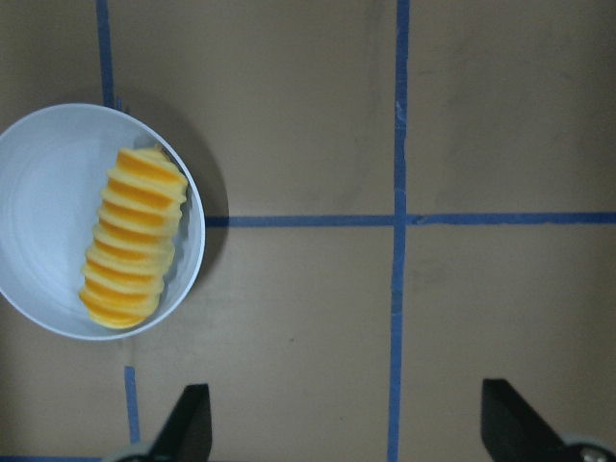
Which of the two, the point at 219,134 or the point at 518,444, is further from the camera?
the point at 219,134

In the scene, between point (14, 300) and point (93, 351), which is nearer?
point (14, 300)

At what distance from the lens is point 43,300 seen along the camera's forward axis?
39.8 cm

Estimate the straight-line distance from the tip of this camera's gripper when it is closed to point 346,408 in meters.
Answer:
0.276

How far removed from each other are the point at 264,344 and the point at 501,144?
0.267m

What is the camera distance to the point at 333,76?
0.365m

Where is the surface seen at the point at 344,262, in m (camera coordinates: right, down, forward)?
(0.030, 0.027, 0.391)

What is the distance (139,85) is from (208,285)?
0.594 ft

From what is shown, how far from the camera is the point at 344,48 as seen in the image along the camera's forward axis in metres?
0.361

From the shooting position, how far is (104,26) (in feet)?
1.209

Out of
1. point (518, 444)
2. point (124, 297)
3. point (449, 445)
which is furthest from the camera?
point (449, 445)

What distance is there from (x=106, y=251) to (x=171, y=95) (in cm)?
13.9

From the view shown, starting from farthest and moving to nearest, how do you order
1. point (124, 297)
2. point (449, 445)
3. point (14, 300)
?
point (449, 445)
point (14, 300)
point (124, 297)

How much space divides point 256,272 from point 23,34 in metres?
0.281

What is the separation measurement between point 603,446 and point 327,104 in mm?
396

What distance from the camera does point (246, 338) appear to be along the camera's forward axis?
1.339 ft

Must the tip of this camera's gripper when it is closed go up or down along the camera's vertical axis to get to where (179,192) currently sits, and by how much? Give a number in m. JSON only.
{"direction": "up", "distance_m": 0.089}

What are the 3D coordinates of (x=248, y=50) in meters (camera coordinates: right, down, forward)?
(-0.050, -0.147, 0.365)

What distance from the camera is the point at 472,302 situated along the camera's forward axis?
0.391 meters

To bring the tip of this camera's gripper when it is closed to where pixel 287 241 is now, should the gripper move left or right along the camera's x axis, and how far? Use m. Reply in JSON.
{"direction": "left", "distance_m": 0.032}

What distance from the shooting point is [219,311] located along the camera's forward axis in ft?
1.331

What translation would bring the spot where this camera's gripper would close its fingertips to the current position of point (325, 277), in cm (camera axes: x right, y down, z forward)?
(0.2, -1.7, 23.4)

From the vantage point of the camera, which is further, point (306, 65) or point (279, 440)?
point (279, 440)

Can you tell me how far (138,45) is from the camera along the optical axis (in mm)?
369

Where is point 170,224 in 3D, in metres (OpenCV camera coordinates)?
(-0.113, -0.005, 0.365)

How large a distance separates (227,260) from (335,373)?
143mm

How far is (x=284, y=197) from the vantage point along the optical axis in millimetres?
385
